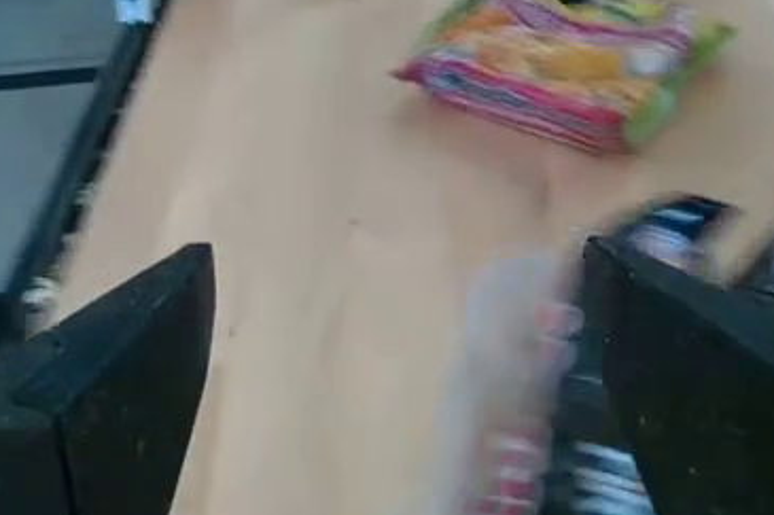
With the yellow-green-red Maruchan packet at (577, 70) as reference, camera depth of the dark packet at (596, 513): closer.
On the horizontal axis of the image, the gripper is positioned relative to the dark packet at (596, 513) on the left.
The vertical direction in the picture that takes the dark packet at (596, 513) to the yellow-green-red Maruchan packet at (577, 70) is up.
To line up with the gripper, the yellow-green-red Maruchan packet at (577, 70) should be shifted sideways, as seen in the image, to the left.
